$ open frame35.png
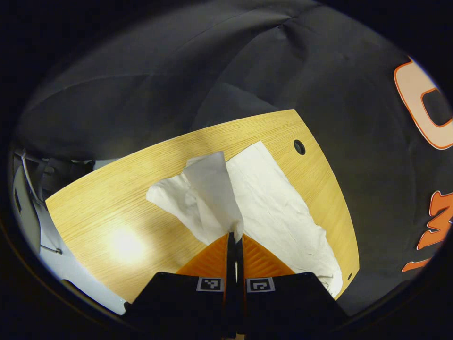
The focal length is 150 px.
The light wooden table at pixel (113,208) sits 19 cm from the camera.
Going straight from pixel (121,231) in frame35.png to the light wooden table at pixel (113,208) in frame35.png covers 5 cm.
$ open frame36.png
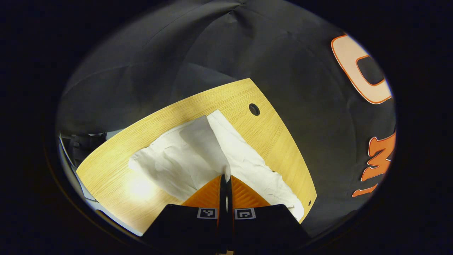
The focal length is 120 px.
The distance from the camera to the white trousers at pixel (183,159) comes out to 23 cm.
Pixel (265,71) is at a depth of 42 cm.
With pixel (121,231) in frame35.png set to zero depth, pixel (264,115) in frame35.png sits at 25 cm.
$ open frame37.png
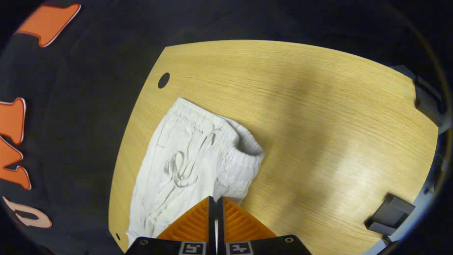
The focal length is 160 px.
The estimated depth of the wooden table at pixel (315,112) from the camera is 19 cm.
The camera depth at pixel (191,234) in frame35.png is 23 cm.
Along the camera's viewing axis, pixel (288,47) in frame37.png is 23 cm out.
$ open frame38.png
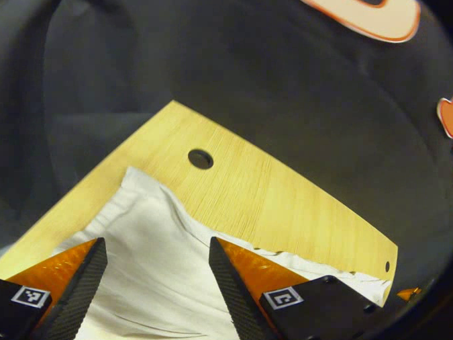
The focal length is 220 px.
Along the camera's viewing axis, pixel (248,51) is 35 cm out.
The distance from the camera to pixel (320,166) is 53 cm.
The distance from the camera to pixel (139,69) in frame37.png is 48 cm.
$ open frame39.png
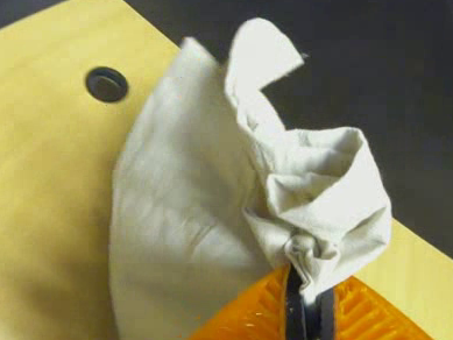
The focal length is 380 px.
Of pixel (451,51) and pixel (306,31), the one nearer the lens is pixel (451,51).
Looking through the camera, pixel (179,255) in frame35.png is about 21 cm away.
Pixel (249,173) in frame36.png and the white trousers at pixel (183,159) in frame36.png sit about 21 cm from each other.
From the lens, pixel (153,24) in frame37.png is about 42 cm away.
